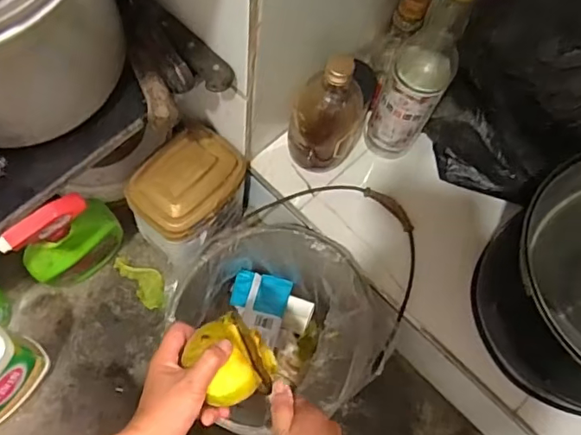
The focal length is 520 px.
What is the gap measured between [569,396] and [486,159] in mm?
299

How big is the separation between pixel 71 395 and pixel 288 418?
38.4 centimetres

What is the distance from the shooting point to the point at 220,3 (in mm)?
479

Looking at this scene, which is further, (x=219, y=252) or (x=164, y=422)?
(x=219, y=252)

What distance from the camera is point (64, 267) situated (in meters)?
0.634

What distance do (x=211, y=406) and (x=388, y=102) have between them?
40.1cm

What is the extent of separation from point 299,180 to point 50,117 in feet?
1.097

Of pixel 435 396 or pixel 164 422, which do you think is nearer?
pixel 164 422

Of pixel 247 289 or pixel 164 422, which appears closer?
pixel 164 422

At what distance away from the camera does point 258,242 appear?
2.165ft

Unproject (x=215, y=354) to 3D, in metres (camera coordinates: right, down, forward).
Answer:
(-0.066, 0.121, 0.449)

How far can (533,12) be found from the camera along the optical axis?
1.952ft

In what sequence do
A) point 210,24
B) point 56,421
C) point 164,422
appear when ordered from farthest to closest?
1. point 56,421
2. point 210,24
3. point 164,422

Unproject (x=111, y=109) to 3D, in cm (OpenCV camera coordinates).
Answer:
(-18.9, -11.4, 54.4)

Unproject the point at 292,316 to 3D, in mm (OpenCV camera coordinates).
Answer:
(2, 138, 720)

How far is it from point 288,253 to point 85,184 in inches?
11.57

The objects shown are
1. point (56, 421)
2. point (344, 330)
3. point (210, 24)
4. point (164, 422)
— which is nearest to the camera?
point (164, 422)

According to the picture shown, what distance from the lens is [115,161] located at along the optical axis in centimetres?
71.0

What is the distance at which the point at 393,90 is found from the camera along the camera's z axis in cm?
61.5

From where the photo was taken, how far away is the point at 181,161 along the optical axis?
0.647m

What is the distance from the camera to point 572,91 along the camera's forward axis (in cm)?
60.0

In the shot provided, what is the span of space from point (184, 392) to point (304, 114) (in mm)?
343

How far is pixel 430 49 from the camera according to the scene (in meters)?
0.587
